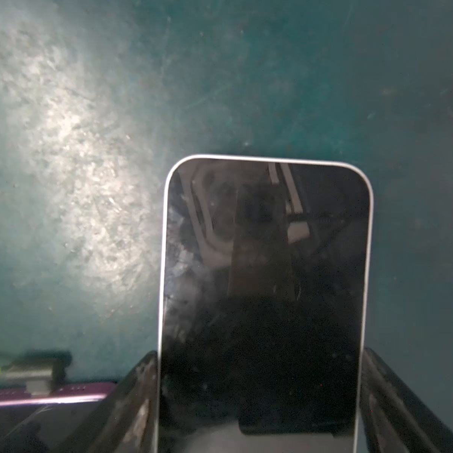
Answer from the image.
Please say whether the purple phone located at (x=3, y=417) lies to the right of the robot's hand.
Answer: No.
